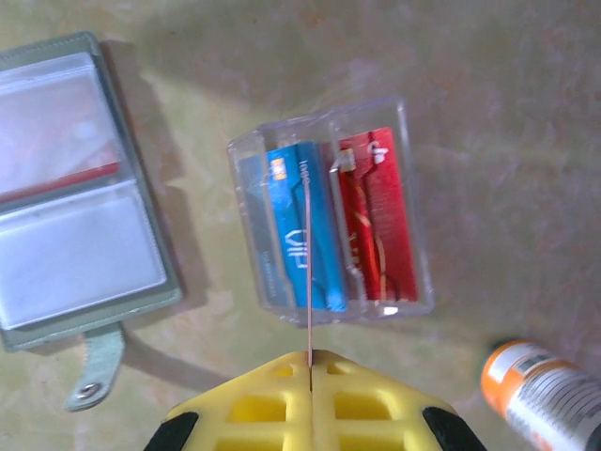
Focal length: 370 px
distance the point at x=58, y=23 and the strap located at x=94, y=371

I'd say 0.195 m.

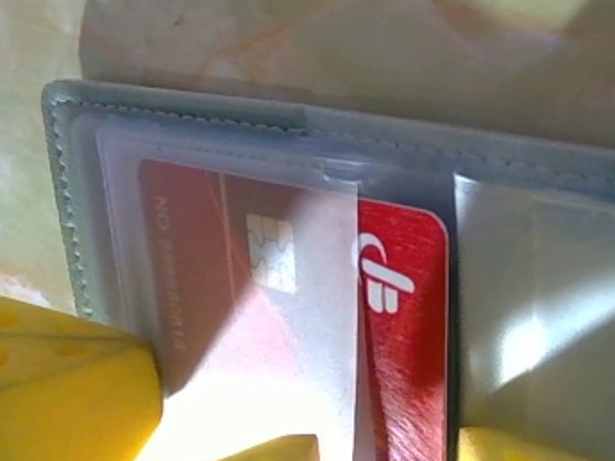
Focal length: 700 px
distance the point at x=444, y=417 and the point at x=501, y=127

I'd say 0.038 m.

